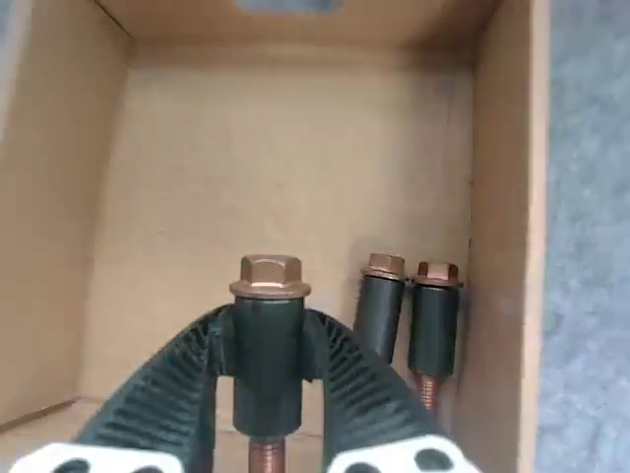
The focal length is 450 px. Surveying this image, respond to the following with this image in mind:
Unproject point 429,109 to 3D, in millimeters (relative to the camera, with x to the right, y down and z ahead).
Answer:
(53, -52, 197)

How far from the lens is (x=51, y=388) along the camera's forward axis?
0.182 m

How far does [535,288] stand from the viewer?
0.425 ft

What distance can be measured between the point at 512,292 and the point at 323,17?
0.437ft

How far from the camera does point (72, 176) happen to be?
18.4 centimetres

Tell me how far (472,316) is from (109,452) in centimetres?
14.1

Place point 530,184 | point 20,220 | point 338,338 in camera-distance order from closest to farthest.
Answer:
point 338,338 < point 530,184 < point 20,220

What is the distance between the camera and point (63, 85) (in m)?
0.174

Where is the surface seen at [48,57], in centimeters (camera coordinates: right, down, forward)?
(-9.5, -6.3, 16.5)

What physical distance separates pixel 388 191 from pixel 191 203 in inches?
3.53

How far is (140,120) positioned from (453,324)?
168mm

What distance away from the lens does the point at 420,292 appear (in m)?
0.176

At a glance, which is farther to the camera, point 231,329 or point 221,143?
point 221,143

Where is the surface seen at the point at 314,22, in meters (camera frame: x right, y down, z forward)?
(0.003, -0.090, 0.195)

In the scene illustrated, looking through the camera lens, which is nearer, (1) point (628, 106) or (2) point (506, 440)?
(2) point (506, 440)

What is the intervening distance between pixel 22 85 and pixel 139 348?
0.380 ft

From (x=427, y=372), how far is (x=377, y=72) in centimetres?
13.0

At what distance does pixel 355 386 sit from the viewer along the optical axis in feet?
0.306

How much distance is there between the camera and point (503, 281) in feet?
0.487

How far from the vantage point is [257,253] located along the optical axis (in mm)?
200

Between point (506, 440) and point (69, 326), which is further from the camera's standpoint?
point (69, 326)

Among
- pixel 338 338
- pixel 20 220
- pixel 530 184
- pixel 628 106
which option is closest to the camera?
pixel 338 338

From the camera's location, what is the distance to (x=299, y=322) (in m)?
0.117
